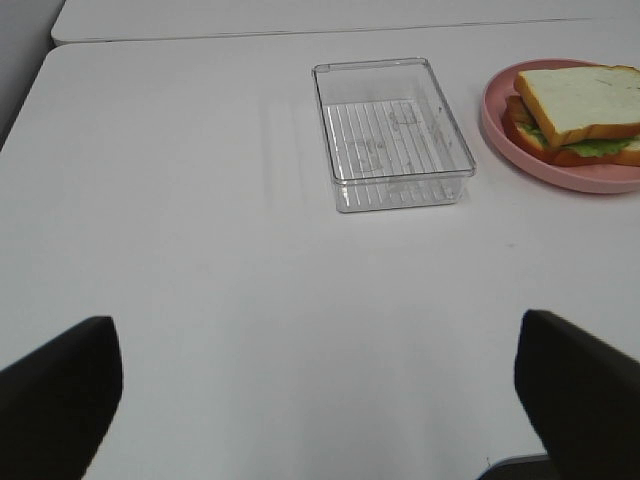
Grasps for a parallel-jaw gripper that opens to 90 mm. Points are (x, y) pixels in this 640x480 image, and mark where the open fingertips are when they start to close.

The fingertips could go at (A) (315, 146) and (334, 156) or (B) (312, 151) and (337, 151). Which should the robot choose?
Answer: B

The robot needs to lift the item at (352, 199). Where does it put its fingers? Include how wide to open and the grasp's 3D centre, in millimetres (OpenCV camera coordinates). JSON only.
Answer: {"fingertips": [[313, 145], [334, 143]], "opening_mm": 23, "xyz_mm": [6, -79, 528]}

